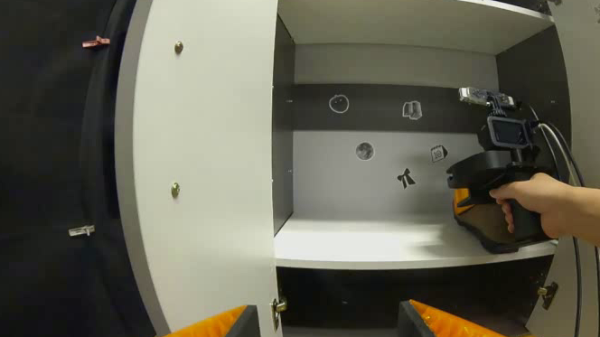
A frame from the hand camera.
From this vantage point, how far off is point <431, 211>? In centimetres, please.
61.0
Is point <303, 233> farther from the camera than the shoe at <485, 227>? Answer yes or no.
yes
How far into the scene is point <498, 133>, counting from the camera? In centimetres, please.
28.3
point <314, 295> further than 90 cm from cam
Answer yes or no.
no
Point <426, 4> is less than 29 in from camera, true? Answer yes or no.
yes
